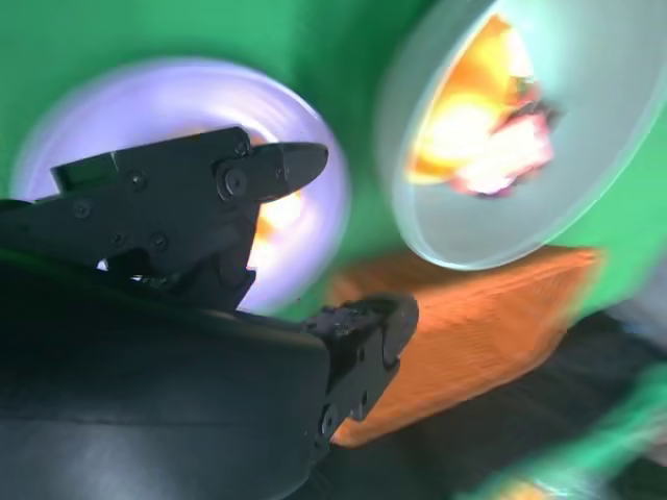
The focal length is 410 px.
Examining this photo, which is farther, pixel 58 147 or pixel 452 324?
pixel 452 324

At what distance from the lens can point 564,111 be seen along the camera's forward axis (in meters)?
0.31

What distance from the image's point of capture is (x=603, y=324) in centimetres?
113.4

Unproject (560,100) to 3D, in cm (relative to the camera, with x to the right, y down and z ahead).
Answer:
(17.0, -11.4, 30.9)

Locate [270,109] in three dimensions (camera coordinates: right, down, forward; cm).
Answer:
(-4.3, -8.7, 25.2)

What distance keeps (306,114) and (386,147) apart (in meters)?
0.06

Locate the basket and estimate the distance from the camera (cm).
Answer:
(469, 332), 49.0 cm

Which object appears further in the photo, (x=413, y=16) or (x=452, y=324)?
(x=452, y=324)

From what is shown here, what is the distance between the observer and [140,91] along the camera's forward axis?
21.9 cm

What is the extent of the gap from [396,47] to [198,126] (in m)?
0.14

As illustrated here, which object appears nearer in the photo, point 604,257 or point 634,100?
point 634,100

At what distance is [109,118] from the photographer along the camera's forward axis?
221mm

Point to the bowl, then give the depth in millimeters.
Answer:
(585, 177), 312 millimeters

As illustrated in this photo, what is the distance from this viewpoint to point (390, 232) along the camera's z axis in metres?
0.37

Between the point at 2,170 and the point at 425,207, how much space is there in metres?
0.26

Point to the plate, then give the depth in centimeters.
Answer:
(134, 98), 22.0 centimeters

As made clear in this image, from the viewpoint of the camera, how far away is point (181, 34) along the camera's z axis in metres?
0.21

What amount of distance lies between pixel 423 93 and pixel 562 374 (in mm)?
1051

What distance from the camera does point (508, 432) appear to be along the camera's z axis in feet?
2.97

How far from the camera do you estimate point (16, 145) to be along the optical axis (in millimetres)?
211
